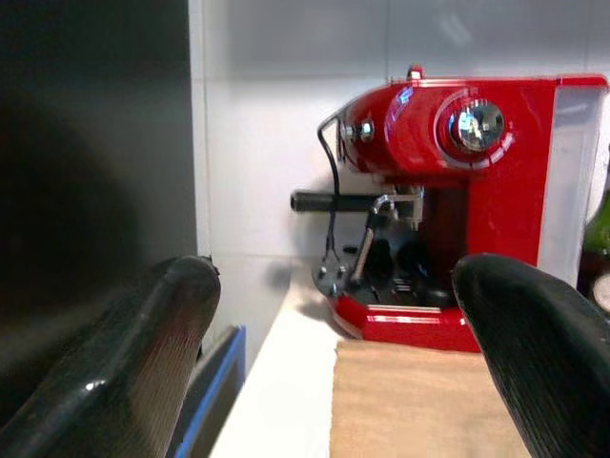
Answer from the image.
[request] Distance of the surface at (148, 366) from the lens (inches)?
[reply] 2.5 in
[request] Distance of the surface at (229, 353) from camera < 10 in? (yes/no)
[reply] no
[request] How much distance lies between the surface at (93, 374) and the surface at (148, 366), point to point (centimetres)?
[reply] 0.9 cm
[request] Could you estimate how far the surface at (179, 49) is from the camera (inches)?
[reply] 20.4 in
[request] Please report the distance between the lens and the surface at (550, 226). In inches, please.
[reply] 15.2 in
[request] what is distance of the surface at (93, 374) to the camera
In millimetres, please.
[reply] 56 mm
